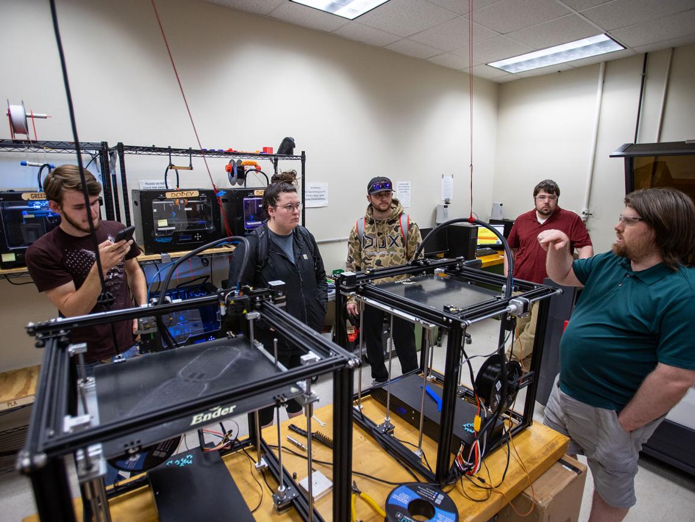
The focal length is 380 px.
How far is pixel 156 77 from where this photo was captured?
2.55 meters

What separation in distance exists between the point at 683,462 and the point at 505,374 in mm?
1733

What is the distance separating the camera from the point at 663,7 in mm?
2471

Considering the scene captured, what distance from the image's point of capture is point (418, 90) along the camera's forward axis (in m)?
3.88

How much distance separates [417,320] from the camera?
94 cm

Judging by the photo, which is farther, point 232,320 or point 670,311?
point 232,320

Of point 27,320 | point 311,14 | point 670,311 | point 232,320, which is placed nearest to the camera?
point 670,311

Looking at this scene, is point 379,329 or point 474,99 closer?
point 379,329

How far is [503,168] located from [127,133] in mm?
4052

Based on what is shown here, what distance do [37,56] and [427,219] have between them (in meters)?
3.47

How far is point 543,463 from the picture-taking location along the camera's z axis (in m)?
1.10

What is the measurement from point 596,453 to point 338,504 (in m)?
1.03

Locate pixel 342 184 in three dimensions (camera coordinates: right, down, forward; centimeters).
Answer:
(-4, -70, 350)

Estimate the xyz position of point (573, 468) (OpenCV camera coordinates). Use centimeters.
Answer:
(72, 65, 117)

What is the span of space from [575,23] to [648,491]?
3.11 metres

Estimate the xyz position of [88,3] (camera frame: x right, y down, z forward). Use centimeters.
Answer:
(-151, -150, 228)

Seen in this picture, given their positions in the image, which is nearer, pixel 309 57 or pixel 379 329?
pixel 379 329

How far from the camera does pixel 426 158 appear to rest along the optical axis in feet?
13.5

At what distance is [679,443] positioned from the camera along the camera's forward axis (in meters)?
1.89

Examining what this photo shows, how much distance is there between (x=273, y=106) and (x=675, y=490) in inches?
137

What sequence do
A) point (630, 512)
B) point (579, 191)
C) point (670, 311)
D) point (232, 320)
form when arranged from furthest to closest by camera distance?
point (579, 191)
point (630, 512)
point (232, 320)
point (670, 311)

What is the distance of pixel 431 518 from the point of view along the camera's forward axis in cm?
84

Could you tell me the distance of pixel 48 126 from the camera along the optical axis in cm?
227
